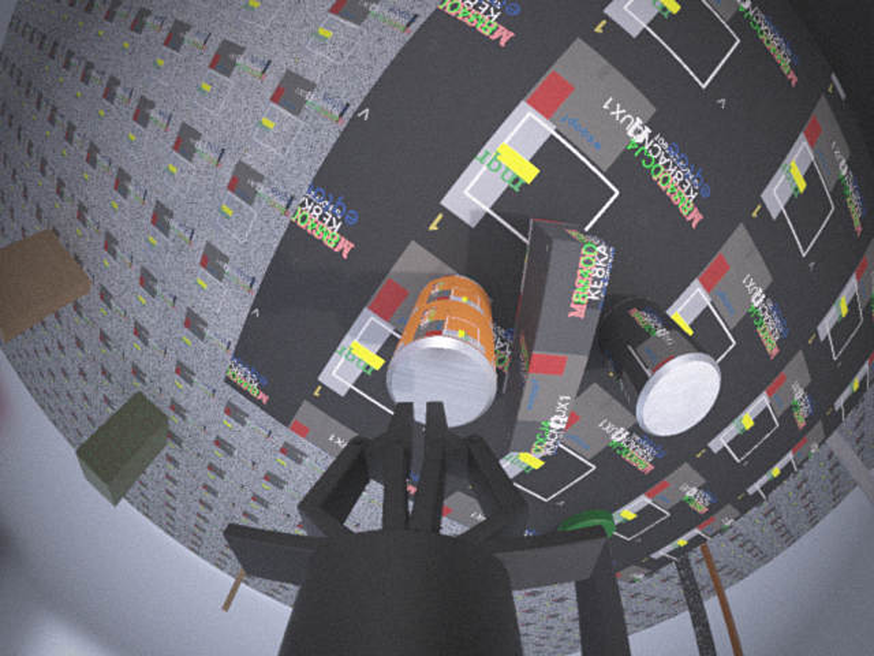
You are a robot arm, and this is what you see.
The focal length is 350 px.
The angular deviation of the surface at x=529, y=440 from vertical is 90 degrees.
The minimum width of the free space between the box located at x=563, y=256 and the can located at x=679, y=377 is 0.040 m.
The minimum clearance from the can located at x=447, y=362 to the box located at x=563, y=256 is 0.024 m.
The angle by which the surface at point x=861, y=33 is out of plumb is 0 degrees.
